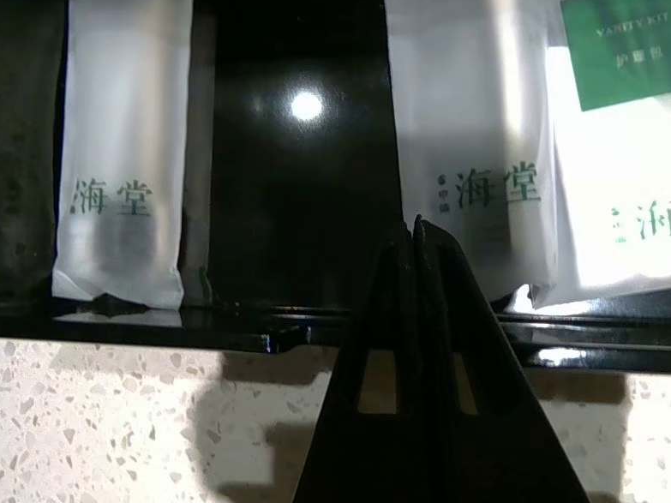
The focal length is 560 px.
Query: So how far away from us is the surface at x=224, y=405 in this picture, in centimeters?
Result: 16.9cm
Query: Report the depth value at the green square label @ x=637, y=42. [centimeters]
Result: 12.6cm
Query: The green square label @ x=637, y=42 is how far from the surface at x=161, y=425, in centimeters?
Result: 16.7cm
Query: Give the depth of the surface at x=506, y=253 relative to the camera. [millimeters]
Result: 123mm
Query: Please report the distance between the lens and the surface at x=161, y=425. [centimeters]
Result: 17.3cm
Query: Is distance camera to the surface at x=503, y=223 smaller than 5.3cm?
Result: No
